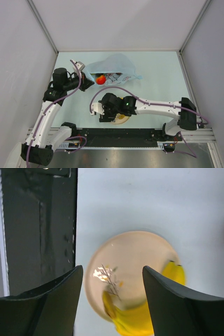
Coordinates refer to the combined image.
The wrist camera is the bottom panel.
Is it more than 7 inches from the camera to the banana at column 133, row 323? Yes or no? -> yes
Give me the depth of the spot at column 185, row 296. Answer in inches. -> 2.7 inches
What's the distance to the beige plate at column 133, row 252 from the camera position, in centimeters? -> 29.2 centimeters
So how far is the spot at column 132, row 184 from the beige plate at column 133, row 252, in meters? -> 0.133 meters
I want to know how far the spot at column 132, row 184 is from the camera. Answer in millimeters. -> 267 millimeters
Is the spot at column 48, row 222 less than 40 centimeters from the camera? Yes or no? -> yes
